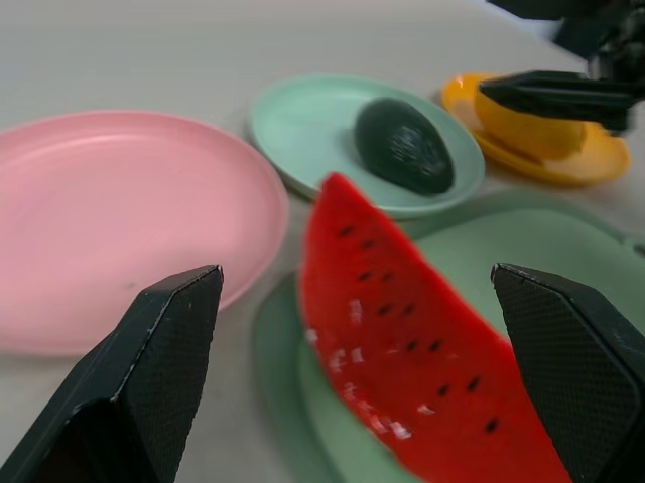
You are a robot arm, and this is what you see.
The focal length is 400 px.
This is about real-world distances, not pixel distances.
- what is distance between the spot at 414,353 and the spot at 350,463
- ~2.4 inches
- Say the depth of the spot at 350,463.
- ~6.8 inches
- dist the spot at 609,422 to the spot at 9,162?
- ~12.3 inches
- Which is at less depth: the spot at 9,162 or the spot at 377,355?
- the spot at 377,355
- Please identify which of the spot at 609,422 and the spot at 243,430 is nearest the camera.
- the spot at 609,422
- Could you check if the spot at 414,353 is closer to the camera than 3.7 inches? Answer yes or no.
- no
